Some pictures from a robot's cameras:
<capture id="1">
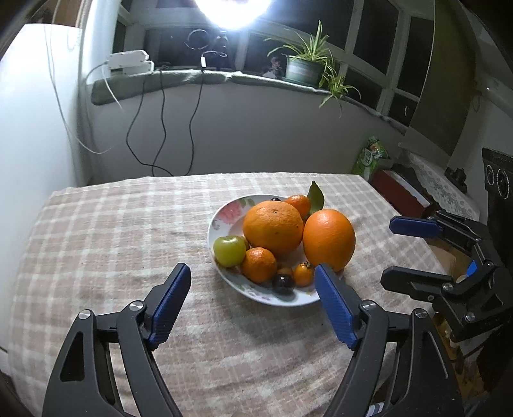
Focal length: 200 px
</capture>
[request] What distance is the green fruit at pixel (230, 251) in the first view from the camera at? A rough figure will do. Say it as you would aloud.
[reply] nineteen centimetres
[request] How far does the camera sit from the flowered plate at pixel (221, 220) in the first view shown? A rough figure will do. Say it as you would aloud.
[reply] twenty-five centimetres
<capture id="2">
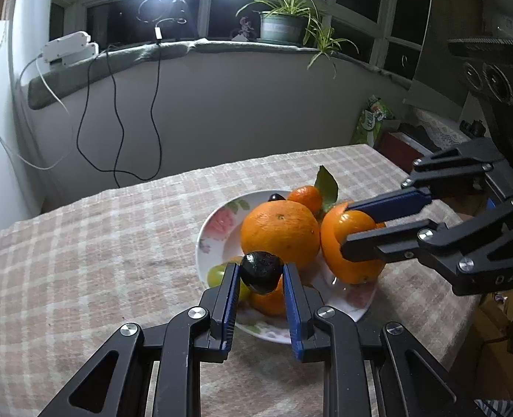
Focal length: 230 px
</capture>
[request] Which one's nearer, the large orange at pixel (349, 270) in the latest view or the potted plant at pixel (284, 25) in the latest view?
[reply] the large orange
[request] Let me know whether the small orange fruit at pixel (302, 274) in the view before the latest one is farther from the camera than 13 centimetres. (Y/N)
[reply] Y
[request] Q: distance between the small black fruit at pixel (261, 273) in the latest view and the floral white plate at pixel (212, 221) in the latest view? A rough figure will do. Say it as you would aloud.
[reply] thirteen centimetres
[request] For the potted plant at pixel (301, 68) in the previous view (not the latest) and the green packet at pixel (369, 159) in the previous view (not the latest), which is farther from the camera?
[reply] the green packet
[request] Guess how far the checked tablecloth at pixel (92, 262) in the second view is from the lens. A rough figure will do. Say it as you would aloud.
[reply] twenty centimetres
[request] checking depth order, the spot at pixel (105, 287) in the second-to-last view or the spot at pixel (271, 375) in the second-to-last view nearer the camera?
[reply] the spot at pixel (271, 375) in the second-to-last view
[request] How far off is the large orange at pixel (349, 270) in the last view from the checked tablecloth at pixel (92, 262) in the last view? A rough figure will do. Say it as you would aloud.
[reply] twenty-six centimetres
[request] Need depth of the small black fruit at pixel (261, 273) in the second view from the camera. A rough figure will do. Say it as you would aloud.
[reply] eleven centimetres
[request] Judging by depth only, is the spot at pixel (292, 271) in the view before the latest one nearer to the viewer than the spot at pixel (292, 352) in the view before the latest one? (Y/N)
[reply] N
